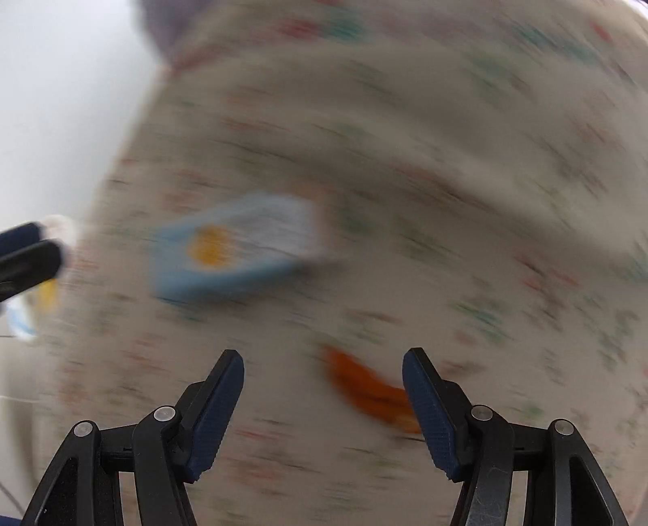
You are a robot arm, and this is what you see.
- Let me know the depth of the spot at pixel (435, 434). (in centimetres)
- 6.8 cm
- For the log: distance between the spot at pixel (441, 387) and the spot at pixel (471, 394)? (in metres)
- 0.113 m
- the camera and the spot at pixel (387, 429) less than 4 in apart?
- No
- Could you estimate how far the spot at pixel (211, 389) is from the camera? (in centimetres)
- 7.7 cm
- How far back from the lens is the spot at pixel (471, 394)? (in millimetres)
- 152 mm
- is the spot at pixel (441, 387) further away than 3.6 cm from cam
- Yes
